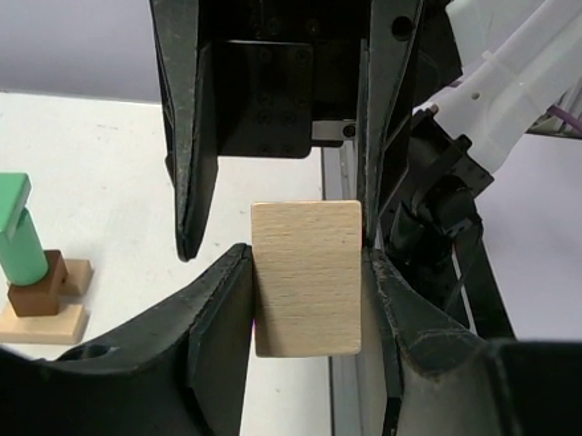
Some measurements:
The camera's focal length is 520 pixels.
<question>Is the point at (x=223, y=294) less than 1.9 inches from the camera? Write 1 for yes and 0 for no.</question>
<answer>0</answer>
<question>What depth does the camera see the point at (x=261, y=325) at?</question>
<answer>Its depth is about 5.7 inches.</answer>
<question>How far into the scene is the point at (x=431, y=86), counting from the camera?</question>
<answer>Around 12.0 inches.</answer>
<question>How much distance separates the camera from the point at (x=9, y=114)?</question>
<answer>The camera is 24.8 inches from the point at (x=9, y=114).</answer>
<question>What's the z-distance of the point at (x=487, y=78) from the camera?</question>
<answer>The point at (x=487, y=78) sits about 15.5 inches away.</answer>
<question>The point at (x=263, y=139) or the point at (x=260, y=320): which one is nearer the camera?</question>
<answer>The point at (x=260, y=320).</answer>
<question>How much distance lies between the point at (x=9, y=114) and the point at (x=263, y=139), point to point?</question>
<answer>~20.7 inches</answer>
